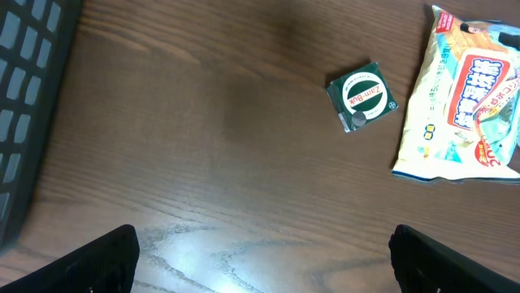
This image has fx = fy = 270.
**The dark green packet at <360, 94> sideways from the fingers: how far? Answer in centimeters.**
11 cm to the right

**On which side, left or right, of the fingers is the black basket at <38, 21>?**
Left

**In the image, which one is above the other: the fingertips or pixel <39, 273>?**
The fingertips

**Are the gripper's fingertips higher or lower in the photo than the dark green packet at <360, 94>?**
Lower

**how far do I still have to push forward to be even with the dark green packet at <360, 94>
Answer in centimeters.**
23 cm

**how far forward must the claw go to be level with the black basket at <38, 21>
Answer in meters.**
0.18 m

